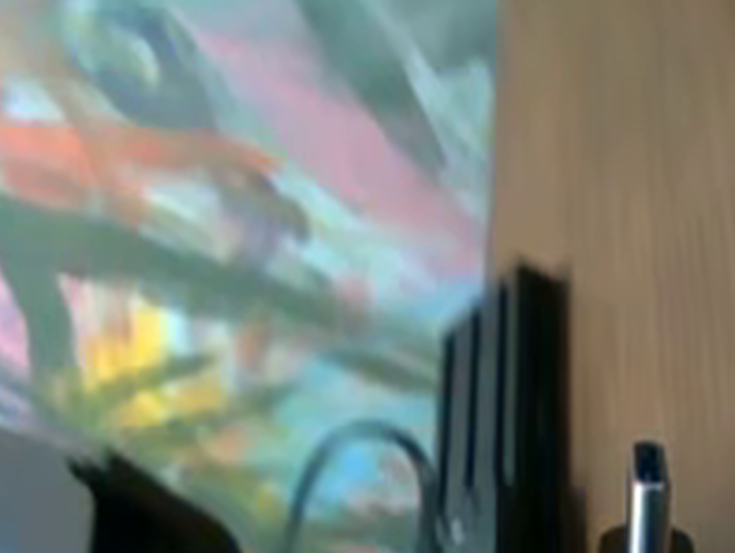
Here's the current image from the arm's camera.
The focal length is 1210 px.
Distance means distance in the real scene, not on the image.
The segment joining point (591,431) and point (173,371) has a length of 813 millimetres.
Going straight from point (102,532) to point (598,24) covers 355 millimetres.
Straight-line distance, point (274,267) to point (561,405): 639 millimetres.
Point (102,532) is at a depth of 313 millimetres.
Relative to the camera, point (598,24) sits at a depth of 565 millimetres.
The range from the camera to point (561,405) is 453 millimetres.
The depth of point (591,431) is 426 millimetres.
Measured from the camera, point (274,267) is 1072 millimetres away.
